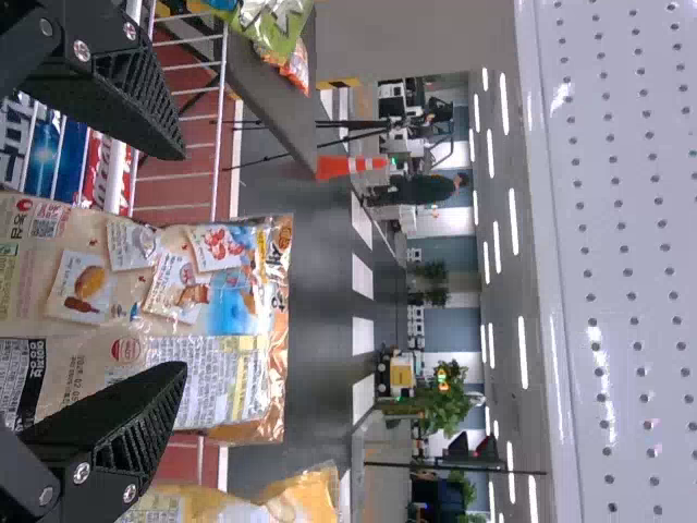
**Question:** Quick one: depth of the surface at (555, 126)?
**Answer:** 12.1 in

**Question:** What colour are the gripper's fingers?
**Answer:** The gripper's fingers are black.

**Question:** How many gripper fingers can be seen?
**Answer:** Two gripper fingers can be seen.

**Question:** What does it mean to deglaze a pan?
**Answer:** Adding liquid to loosen the browned bits

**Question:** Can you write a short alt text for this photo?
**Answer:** A sideways view of a robot gripper around a snack bag at a wire rack, with a large indoor space behind it.

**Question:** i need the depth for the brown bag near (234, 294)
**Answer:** 11.4 in

